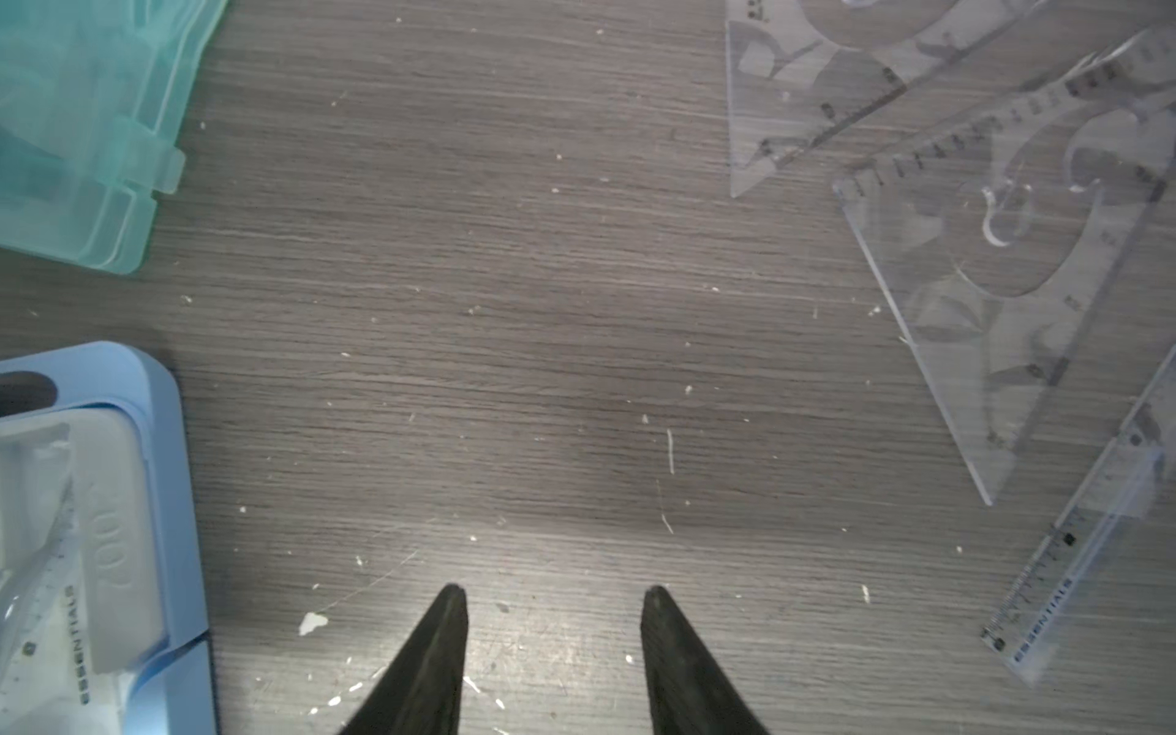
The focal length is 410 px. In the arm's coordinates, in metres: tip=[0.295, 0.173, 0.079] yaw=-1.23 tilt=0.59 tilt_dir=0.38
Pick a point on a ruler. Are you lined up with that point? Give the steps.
Ruler: at (1018, 623)
Where the gripper would land: (575, 531)
Error right in the picture ~ 0.174 m
Error up in the picture ~ -0.031 m
Picture right, in the arm's axes = (cos(yaw), sin(yaw)) = (cos(-1.23), sin(-1.23)) = (0.334, -0.942)
Picture up, in the arm's axes = (-sin(yaw), cos(yaw)) = (0.942, 0.334)
Move = error right * picture right + error up * picture up = 0.174 * (0.334, -0.942) + (-0.031) * (0.942, 0.334) = (0.029, -0.174) m
Target = tip + move = (0.295, 0.173) + (0.029, -0.174) = (0.324, -0.001) m
Distance to move = sqrt(0.029**2 + (-0.174)**2) = 0.176 m
Lined up (within 0.02 m)? 0.176 >= 0.02, so no
